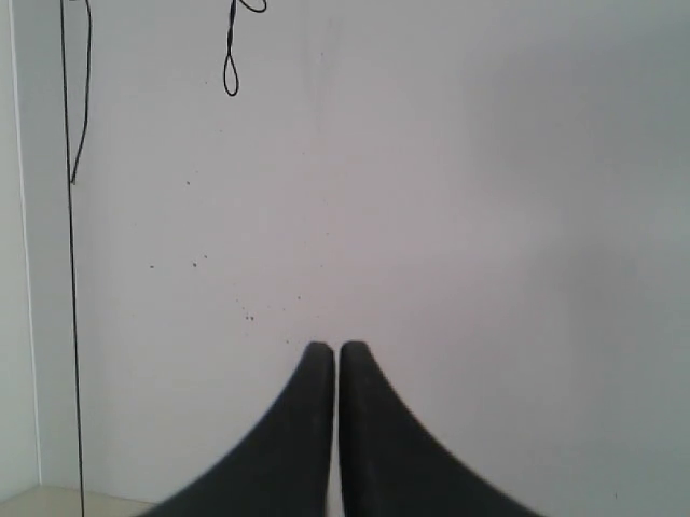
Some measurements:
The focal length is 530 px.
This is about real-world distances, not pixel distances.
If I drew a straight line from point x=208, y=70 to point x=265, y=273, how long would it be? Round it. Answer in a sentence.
Going straight from point x=208, y=70 to point x=265, y=273 covers 26 centimeters.

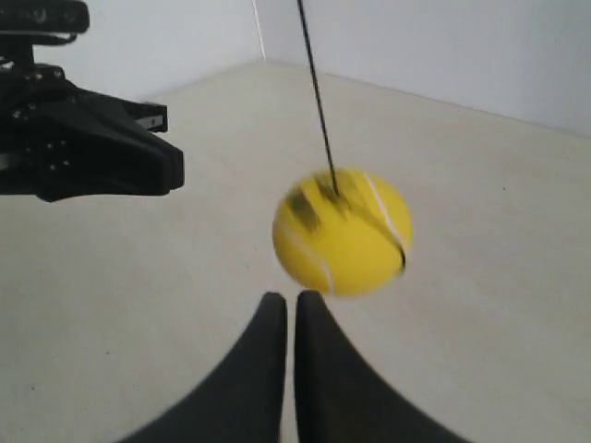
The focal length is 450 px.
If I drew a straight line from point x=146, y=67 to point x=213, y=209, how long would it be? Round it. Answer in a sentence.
Going straight from point x=146, y=67 to point x=213, y=209 covers 53 centimeters.

